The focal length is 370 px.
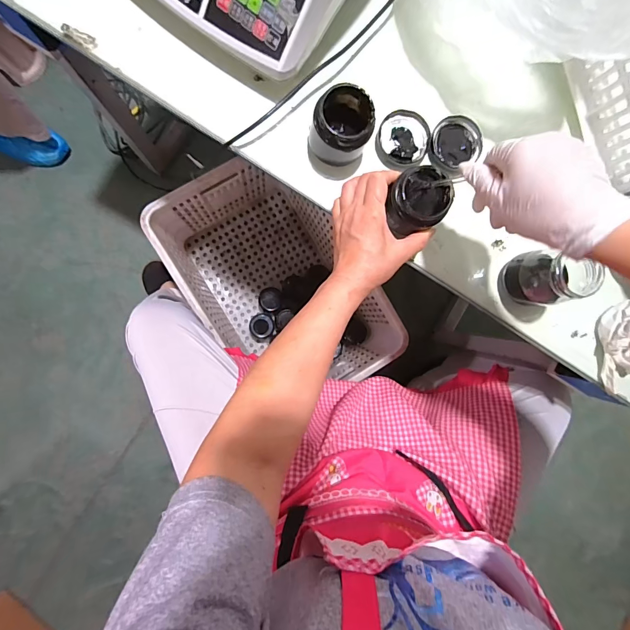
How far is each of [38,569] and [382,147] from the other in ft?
4.290

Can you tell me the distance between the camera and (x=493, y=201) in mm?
306

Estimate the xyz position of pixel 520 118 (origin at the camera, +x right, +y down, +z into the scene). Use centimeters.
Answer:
(26.9, -25.7, 48.1)

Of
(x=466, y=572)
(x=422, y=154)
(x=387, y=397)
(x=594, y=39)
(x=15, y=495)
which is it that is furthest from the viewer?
(x=15, y=495)

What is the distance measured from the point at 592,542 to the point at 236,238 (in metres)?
1.472

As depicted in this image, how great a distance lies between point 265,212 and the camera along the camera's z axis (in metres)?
1.019

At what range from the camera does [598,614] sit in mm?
1148

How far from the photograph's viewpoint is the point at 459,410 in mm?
645

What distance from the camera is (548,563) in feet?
3.739

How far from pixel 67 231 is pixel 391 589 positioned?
3.617ft

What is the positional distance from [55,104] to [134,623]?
121.4 centimetres

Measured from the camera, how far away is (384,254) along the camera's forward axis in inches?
15.58

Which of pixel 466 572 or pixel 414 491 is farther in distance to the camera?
pixel 414 491

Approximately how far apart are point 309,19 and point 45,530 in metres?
1.305

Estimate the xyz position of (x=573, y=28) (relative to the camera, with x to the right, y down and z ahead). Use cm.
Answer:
(23.5, -26.0, 33.3)

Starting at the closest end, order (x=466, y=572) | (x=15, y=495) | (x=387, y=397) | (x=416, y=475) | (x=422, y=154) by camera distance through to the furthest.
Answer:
(x=466, y=572) < (x=422, y=154) < (x=416, y=475) < (x=387, y=397) < (x=15, y=495)

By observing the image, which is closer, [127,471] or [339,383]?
[339,383]

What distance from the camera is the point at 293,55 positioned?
0.389 m

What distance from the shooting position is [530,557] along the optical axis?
1.140 metres

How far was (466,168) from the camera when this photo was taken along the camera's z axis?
1.103 feet

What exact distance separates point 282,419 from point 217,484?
7.5cm

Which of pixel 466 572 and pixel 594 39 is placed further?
pixel 594 39

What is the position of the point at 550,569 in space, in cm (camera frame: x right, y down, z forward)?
(72.8, 78.9, 113.6)
